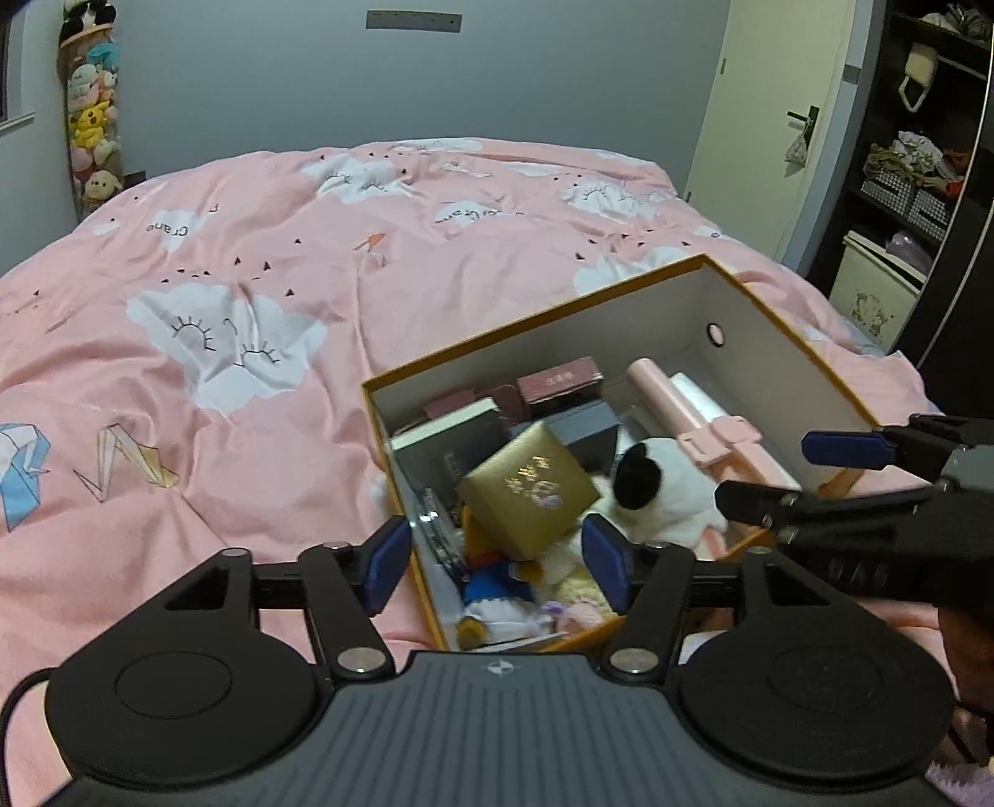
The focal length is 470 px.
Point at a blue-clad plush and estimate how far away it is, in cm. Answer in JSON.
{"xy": [493, 589], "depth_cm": 27.6}
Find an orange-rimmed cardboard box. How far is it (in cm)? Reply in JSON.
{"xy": [628, 297], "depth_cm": 35.3}
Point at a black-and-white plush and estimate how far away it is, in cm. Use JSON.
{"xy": [658, 490], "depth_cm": 26.7}
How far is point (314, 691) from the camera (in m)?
0.049
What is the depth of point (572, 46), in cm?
174.2
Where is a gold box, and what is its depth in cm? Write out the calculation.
Position in the image: (528, 488)
Endpoints: (485, 530), (576, 460)
Apparent span = √((576 − 485)² + (530 − 460)²) = 115 px
Physical span ≈ 6.6 cm
Depth = focal length × physical span ÷ apparent span = 470 × 6.6 ÷ 115 = 27.0 cm
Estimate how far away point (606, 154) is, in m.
1.282
